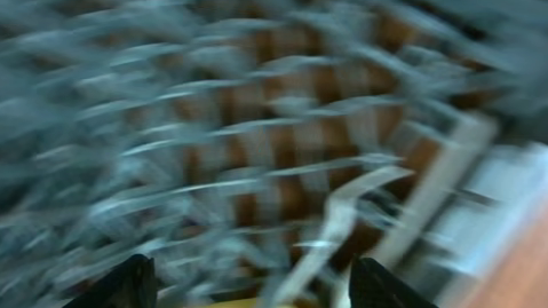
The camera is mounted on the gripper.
the dishwasher rack seen at [232, 104] distance from point [113, 68]:
10.4 centimetres
sensor-to-point [233, 71] distance:
27.9 centimetres
the dishwasher rack seen at [232, 104] camera depth:
28.1 centimetres
viewer distance to point [346, 29]:
26.6 centimetres
